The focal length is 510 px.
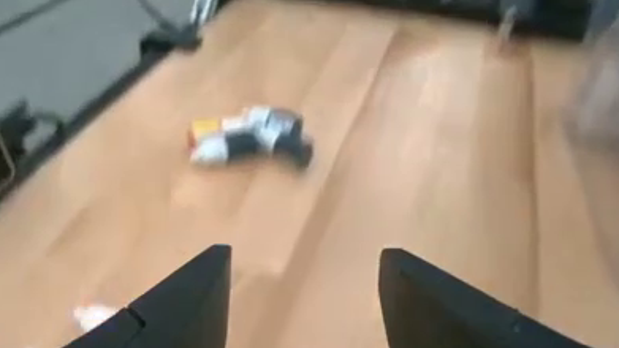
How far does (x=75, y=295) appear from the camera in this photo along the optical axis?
0.270m

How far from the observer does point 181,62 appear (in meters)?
0.482

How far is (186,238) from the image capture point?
308mm

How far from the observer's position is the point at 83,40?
228.6cm

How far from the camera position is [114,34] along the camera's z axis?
2.350 meters

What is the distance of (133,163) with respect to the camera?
1.185 ft

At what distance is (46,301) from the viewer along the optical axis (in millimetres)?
265

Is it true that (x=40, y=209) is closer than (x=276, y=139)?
Yes

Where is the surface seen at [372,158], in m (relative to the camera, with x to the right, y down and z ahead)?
(0.045, -0.011, 0.382)

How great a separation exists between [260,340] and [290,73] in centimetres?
28.1

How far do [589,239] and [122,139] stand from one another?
326 mm

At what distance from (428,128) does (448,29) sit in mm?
204

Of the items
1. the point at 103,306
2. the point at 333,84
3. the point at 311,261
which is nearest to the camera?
the point at 103,306

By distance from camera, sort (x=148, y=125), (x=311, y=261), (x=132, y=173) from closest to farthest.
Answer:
1. (x=311, y=261)
2. (x=132, y=173)
3. (x=148, y=125)

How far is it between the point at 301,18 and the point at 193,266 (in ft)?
1.717

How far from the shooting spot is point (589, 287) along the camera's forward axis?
30.0 cm

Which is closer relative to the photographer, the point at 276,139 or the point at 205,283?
the point at 205,283

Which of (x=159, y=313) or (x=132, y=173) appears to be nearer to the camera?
(x=159, y=313)

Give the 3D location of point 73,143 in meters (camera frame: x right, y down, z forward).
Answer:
(-0.179, -0.023, 0.375)

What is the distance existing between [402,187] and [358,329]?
0.122m

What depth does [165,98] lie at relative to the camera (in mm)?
430

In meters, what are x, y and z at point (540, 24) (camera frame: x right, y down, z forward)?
(0.239, -0.156, 0.555)

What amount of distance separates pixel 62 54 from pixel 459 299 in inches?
95.45
